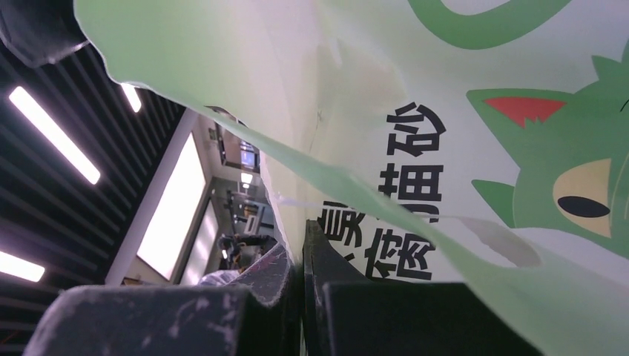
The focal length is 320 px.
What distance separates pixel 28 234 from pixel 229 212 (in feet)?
7.811

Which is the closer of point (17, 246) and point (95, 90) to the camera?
point (17, 246)

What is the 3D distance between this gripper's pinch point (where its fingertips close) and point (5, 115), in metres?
2.587

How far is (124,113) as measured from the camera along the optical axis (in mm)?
2925

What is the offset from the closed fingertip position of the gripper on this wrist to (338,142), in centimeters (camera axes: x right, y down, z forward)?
(1.6, -4.0, 1.8)

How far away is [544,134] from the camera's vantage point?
0.159 meters

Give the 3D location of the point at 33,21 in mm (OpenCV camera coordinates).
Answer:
(-141, -79, 159)

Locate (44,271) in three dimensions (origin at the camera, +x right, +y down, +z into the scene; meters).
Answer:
(-2.071, 0.703, 2.430)

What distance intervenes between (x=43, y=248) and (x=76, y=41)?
116.23 inches

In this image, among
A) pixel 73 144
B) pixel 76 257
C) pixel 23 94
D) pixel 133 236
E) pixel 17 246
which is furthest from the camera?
pixel 133 236

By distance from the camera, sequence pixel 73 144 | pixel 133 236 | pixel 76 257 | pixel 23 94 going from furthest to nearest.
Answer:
pixel 133 236
pixel 76 257
pixel 73 144
pixel 23 94

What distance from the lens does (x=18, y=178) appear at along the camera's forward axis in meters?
2.067

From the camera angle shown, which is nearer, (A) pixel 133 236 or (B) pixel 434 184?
(B) pixel 434 184

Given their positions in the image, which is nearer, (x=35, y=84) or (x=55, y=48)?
(x=55, y=48)

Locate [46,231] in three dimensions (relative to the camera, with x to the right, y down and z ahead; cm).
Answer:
(-200.4, 38.5, 236.4)

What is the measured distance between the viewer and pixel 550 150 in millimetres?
157

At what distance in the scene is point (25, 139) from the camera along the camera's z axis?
2.062 m

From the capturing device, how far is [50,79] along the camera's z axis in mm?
2141

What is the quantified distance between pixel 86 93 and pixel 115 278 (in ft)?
5.904

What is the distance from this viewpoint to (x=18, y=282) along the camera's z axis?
223.8cm

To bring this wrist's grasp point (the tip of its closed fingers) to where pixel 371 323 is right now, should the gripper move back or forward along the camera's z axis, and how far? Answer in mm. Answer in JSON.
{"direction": "back", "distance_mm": 117}

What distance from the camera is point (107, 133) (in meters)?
2.761

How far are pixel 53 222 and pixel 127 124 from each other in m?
1.046

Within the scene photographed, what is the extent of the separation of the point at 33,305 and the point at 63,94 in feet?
5.232

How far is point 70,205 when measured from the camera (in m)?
2.537

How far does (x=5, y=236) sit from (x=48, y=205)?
1.055 feet

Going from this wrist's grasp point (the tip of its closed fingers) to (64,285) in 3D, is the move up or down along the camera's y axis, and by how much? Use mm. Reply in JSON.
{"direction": "down", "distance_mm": 859}
